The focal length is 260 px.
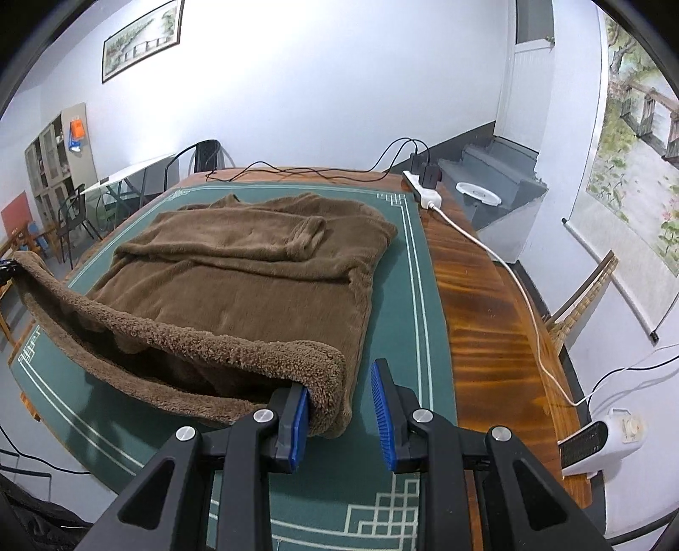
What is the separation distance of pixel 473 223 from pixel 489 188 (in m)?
0.373

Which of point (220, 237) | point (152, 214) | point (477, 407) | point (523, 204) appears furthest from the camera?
point (523, 204)

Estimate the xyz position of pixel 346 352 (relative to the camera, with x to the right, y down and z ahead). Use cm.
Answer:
(0.4, 5.6, 27.0)

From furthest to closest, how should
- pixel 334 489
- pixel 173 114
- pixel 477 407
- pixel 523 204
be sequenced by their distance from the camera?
pixel 173 114 → pixel 523 204 → pixel 477 407 → pixel 334 489

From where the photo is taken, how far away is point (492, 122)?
5.142ft

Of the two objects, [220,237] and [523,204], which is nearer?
[220,237]

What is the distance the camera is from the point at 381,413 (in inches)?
3.36

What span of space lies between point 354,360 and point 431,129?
85.25 inches

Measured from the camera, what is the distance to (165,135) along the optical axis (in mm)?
1725

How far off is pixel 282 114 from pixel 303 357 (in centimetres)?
225.0

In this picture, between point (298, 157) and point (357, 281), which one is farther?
point (298, 157)

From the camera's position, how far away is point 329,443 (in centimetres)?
21.4

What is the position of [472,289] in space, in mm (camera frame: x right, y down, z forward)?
(210, -16, 389)

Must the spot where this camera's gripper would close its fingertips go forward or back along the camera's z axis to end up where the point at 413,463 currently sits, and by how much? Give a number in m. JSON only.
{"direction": "back", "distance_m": 0.066}

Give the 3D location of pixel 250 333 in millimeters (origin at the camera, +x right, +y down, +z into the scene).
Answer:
(-106, 40, 287)

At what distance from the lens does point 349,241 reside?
40.4 centimetres

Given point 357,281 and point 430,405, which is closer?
point 430,405

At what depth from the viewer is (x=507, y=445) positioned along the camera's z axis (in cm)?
5.5

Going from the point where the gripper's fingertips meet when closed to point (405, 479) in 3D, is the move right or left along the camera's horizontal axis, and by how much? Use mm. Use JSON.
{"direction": "right", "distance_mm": 54}

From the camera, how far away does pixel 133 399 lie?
20.7 cm

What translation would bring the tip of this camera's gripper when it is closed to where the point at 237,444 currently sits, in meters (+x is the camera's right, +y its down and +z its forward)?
(-0.031, 0.005, -0.067)

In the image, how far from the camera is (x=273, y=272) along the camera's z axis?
14.13 inches

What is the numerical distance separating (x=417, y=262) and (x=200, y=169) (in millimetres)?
2315

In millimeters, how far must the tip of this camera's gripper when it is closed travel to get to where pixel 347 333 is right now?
161

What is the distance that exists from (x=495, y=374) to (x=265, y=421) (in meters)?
0.295

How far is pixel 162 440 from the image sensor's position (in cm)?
18.3

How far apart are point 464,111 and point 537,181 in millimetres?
937
